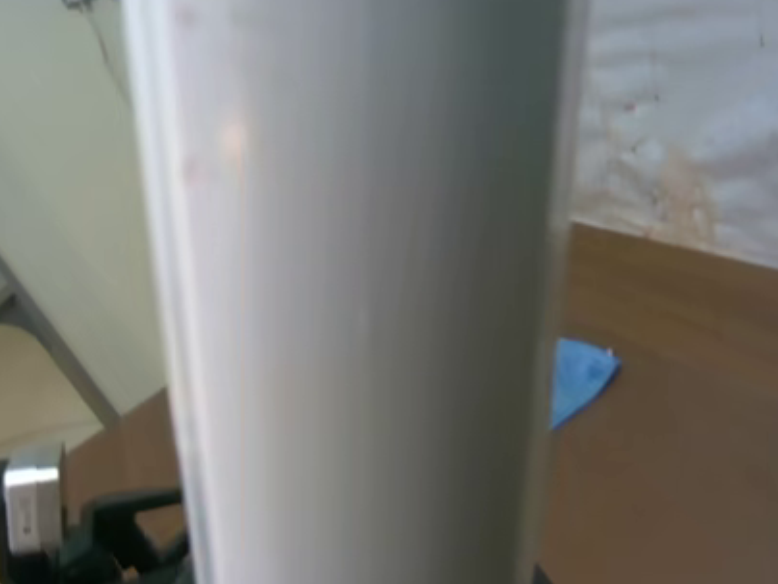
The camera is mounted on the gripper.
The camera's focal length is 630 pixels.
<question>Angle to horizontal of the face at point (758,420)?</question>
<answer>0°</answer>
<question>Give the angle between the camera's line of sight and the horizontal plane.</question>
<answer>29°</answer>
